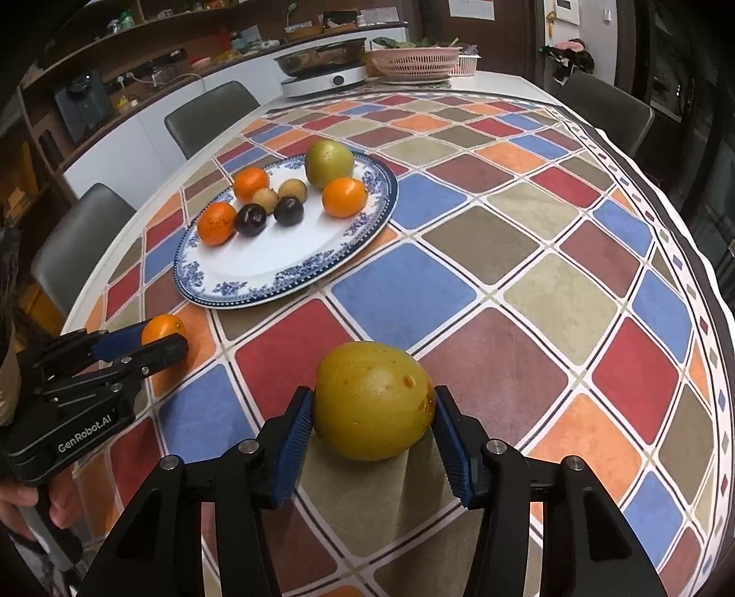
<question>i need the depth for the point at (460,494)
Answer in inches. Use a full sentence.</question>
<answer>The z-distance from the camera to the point at (460,494) is 2.8in.</answer>
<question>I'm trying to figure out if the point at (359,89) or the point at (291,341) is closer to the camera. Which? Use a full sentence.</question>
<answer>Measured from the camera, the closer of the point at (359,89) and the point at (291,341) is the point at (291,341).</answer>
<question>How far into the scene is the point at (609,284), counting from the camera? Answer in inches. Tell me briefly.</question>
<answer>From the lens, the point at (609,284) is about 6.0in away.</answer>
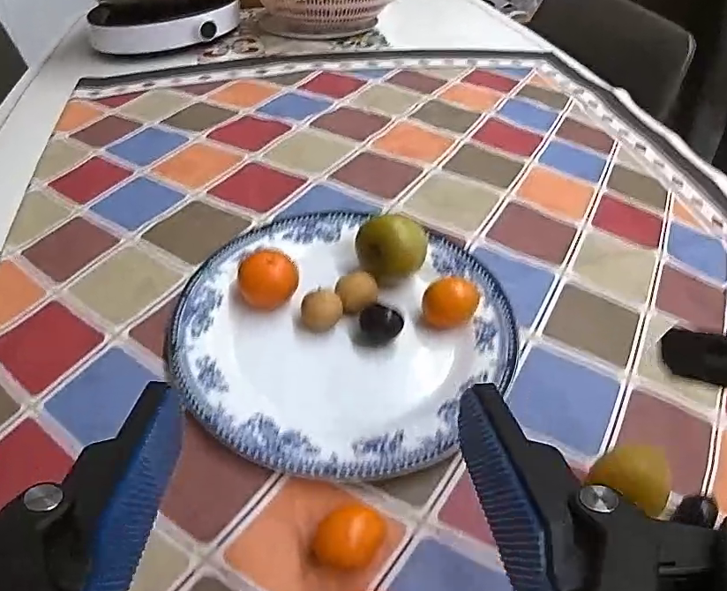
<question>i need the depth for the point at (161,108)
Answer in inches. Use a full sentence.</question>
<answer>The z-distance from the camera to the point at (161,108) is 22.7in.</answer>
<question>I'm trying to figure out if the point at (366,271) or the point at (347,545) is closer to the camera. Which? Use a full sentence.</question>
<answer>Measured from the camera, the closer of the point at (366,271) and the point at (347,545) is the point at (347,545).</answer>
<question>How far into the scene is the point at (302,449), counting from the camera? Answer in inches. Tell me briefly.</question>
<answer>From the lens, the point at (302,449) is about 10.8in away.</answer>
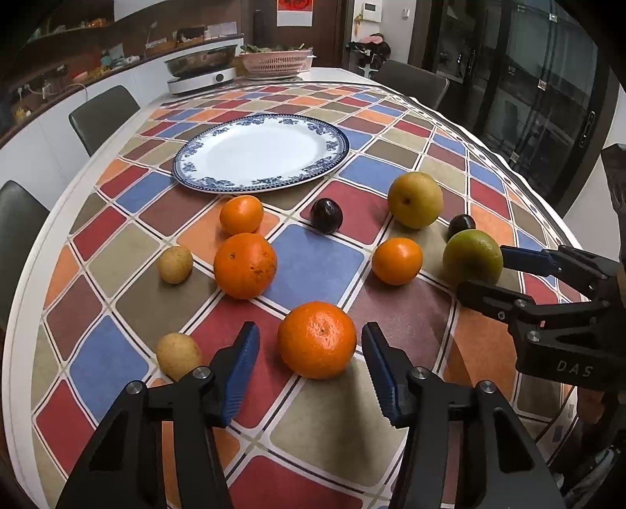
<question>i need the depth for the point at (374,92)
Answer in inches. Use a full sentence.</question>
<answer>The z-distance from the camera to the point at (374,92) is 21.9in.</answer>
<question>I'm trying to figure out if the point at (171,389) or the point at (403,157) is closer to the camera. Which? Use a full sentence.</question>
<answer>Measured from the camera, the closer of the point at (171,389) and the point at (403,157) is the point at (171,389).</answer>
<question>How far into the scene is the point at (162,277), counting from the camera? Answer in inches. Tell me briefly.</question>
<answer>From the lens, the point at (162,277) is about 5.8in away.</answer>
